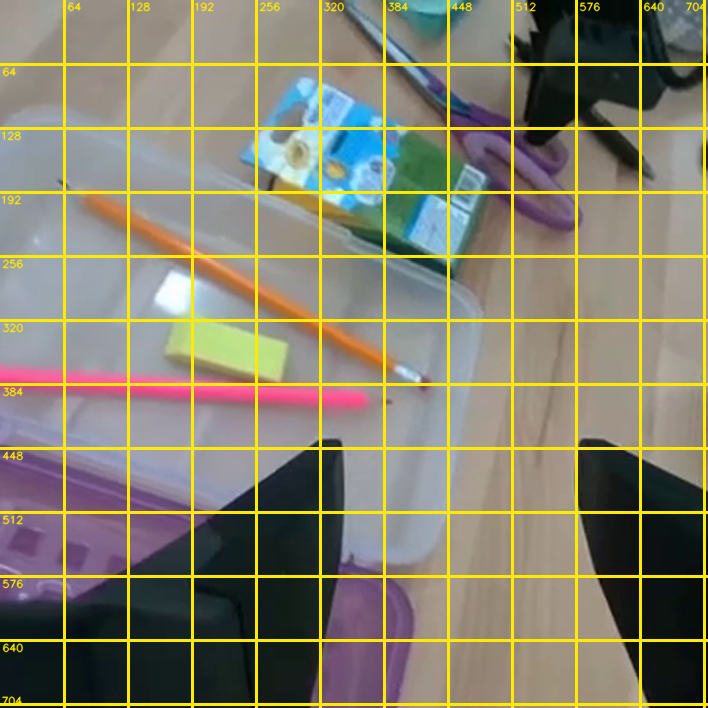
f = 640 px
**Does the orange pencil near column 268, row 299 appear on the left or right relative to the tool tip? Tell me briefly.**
Left, that's it.

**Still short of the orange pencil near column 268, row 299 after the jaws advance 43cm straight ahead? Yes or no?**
No.

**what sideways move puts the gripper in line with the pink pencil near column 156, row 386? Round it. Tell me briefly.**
From here, 11cm left.

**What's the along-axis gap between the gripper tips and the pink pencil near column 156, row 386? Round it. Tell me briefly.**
14cm.

